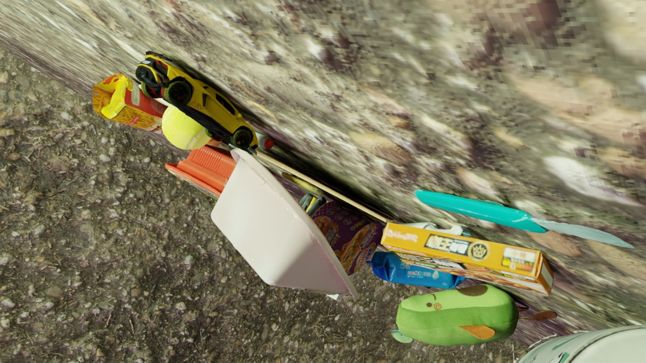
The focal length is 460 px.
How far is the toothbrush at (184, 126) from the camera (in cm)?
71.7
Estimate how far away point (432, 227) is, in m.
0.54
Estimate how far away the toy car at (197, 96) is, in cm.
48.7
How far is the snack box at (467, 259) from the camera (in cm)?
46.2
